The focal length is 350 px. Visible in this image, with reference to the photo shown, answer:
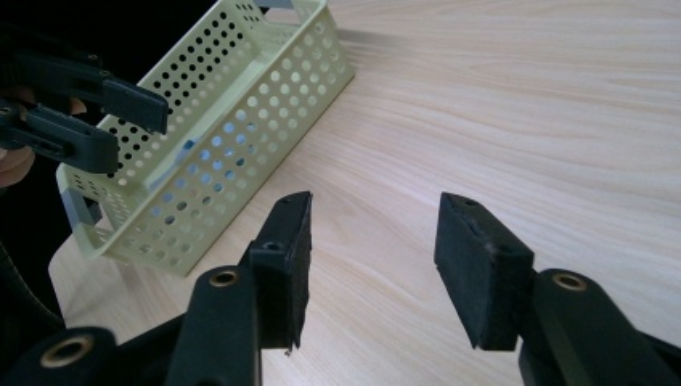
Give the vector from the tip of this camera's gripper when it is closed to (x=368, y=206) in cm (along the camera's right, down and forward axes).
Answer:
(1.4, 0.4, 16.1)

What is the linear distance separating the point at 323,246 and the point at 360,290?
0.161ft

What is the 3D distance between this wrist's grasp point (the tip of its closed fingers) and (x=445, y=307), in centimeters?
12.8

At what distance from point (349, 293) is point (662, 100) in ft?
0.757

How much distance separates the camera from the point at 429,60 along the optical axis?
0.327 meters

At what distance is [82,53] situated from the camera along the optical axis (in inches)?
9.01

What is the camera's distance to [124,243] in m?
0.271

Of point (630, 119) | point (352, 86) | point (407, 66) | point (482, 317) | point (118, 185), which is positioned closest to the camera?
point (482, 317)

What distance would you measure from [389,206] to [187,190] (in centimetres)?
16.6

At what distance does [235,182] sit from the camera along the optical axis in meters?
0.318

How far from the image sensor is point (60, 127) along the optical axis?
17.2 centimetres

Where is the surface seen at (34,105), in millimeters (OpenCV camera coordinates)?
(-197, -56, 223)

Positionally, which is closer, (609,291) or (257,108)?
(609,291)

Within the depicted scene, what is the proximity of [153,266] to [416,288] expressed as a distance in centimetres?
22.1

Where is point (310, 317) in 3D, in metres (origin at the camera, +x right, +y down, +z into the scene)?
(-0.021, 0.088, 0.247)

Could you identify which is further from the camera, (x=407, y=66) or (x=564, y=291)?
(x=407, y=66)

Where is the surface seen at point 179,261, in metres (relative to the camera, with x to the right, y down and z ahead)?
(-0.145, 0.062, 0.314)

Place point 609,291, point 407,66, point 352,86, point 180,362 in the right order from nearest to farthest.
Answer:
point 180,362 → point 609,291 → point 407,66 → point 352,86

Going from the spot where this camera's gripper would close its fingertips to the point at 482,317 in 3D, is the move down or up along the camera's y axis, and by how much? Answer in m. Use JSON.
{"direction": "down", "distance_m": 0.019}

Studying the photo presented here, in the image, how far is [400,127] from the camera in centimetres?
30.1

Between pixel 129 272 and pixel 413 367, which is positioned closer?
pixel 413 367

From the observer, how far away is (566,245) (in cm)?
19.6

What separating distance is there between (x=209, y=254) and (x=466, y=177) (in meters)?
0.238

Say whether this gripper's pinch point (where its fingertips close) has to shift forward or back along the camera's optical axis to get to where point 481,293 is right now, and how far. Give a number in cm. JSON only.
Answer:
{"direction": "back", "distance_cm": 4.0}

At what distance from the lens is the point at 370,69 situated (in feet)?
1.186

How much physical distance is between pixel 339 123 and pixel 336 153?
0.125ft

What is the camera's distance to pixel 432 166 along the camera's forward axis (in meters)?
0.265
